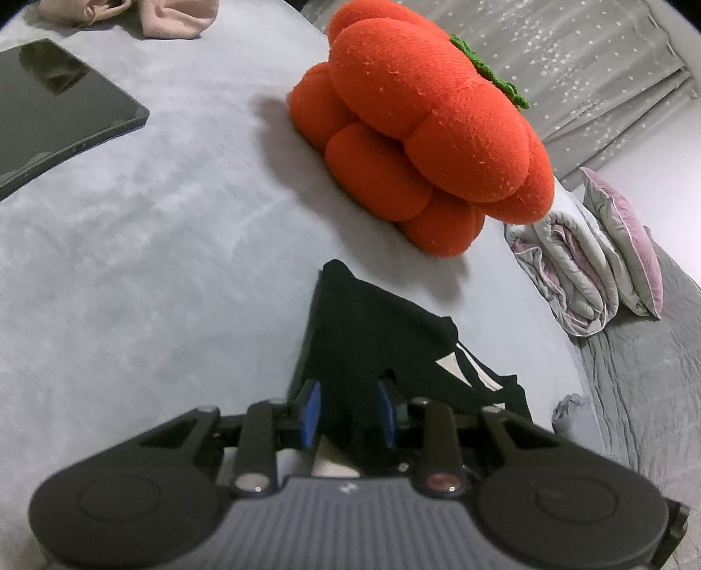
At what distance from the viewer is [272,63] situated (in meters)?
0.468

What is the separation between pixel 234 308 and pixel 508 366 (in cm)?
42.3

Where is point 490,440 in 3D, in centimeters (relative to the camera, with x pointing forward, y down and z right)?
(7.9, 3.6, 3.9)

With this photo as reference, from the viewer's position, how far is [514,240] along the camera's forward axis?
0.948 m

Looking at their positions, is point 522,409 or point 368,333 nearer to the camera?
point 368,333

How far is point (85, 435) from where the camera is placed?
0.106 m

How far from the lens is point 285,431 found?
0.095m

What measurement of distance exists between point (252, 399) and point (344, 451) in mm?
63

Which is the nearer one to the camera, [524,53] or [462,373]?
[462,373]

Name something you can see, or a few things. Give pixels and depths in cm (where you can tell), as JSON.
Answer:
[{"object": "garment", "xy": [368, 325], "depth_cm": 26.1}, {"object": "dark tablet", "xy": [48, 110]}, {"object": "folded quilt", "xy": [565, 263], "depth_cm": 87.5}]

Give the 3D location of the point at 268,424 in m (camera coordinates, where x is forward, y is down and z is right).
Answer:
(0.088, 0.033, -0.023)

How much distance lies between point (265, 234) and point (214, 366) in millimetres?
121

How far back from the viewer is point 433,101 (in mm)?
238

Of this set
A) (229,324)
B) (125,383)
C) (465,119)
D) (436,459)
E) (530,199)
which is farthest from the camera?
(530,199)

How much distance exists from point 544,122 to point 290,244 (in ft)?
7.666

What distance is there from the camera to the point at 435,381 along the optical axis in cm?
29.1

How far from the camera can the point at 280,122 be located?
1.194 feet

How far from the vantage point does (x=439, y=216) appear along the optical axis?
387 millimetres
